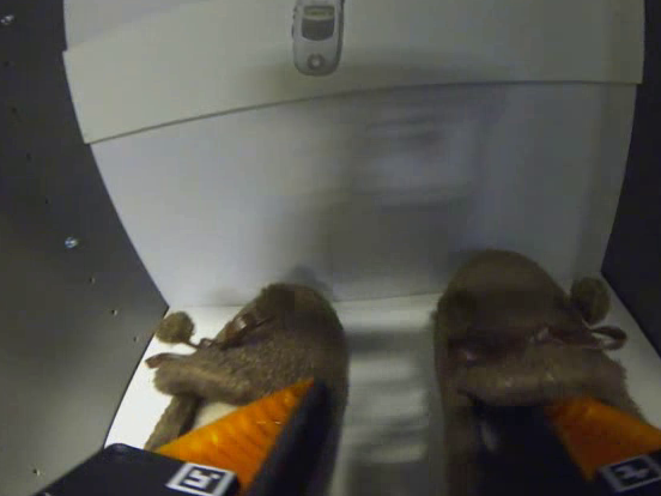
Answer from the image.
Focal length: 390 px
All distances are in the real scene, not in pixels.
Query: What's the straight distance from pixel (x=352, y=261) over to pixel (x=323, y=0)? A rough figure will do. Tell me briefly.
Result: Just about 7 inches.
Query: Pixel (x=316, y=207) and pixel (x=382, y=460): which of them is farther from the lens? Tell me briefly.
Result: Pixel (x=316, y=207).
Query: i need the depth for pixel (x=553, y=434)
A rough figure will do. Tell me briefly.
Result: It's roughly 3 inches from the lens.
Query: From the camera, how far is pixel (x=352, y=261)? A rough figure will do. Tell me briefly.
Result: I'd estimate 10 inches.
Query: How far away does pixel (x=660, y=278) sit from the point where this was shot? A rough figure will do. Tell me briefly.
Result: Roughly 7 inches.
